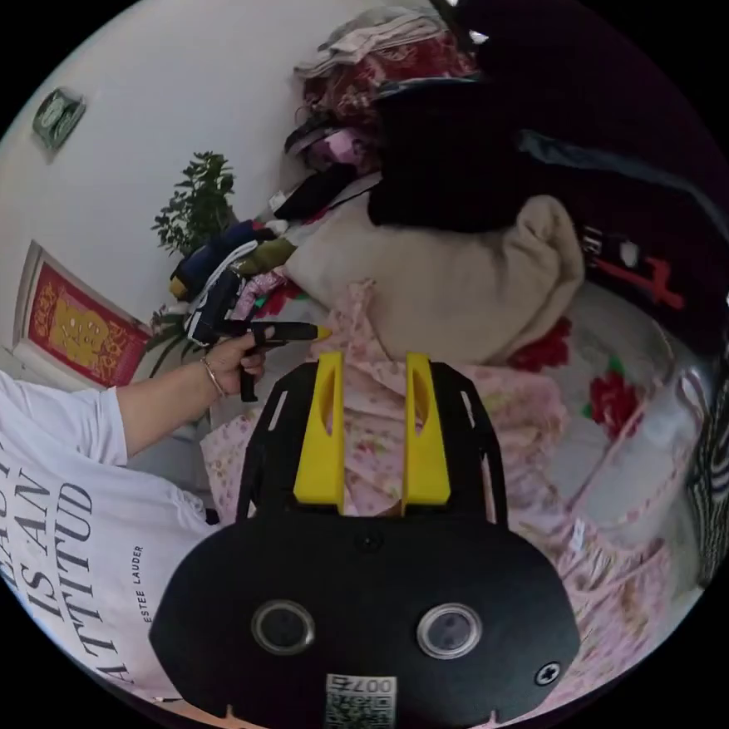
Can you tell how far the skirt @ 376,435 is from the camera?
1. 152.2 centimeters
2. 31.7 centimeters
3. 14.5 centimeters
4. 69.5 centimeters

2. 31.7 centimeters

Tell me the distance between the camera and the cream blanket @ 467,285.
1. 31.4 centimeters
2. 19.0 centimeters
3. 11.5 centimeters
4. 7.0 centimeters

1. 31.4 centimeters

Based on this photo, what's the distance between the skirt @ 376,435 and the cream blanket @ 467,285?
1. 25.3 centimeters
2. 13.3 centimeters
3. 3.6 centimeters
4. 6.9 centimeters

1. 25.3 centimeters

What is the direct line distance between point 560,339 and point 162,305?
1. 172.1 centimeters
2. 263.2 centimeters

1. 172.1 centimeters

